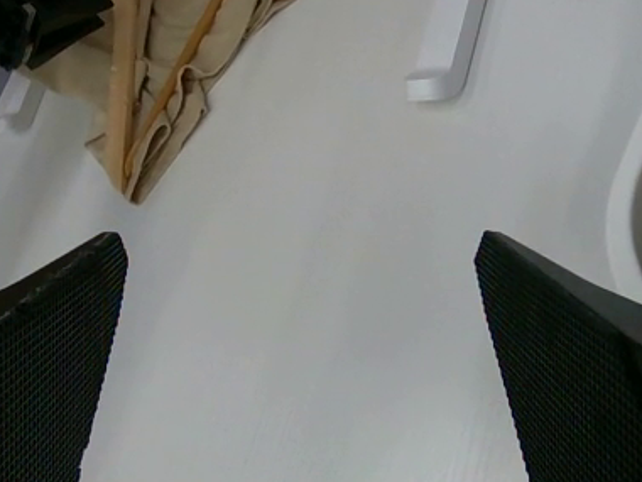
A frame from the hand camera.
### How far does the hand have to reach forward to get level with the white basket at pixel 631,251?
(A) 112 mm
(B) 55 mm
B

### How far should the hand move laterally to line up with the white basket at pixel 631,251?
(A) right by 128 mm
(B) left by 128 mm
A

